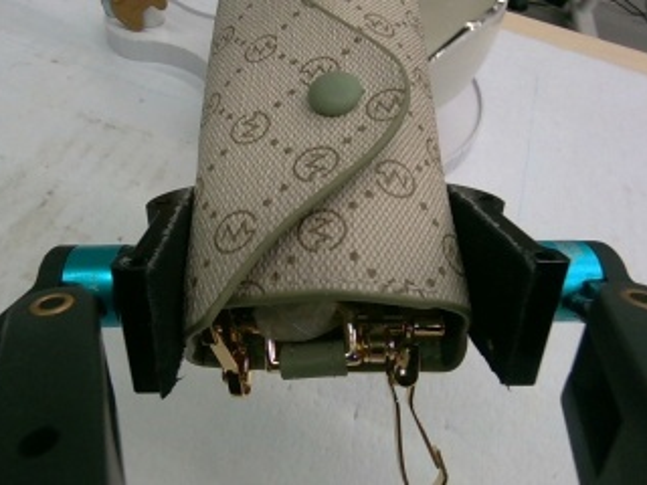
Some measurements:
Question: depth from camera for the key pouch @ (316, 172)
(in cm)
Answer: around 9.1cm

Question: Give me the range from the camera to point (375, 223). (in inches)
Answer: around 3.5in

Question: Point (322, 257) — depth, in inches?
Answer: around 3.4in

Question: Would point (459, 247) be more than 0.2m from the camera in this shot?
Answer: no

